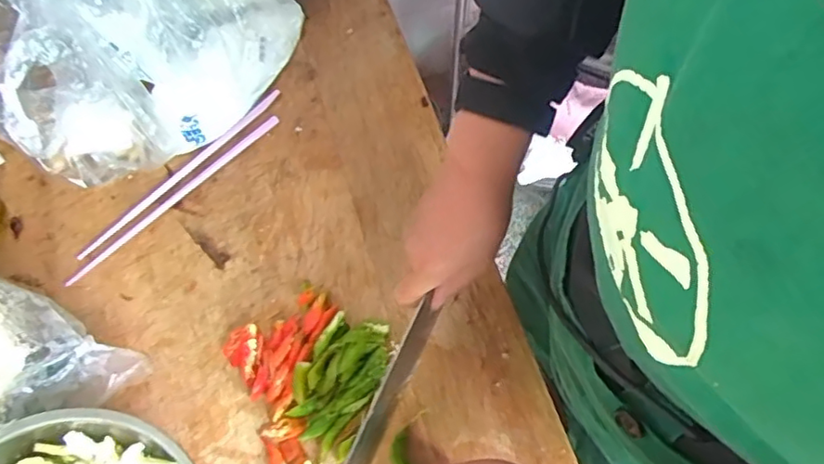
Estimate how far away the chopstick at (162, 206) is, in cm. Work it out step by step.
Endpoints: (65, 285), (277, 117)
Actual span ≈ 25.3 cm
Span in the image = √((277 - 65)² + (285 - 117)²) = 270 px
Focal length ≈ 610 px
Distance = focal length · actual span / span in the image = 610 · 25.3 / 270 = 57.2 cm
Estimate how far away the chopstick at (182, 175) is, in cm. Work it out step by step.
Endpoints: (77, 259), (279, 91)
Actual span ≈ 25.0 cm
Span in the image = √((279 - 77)² + (259 - 91)²) = 263 px
Distance = focal length · actual span / span in the image = 610 · 25.0 / 263 = 58.0 cm
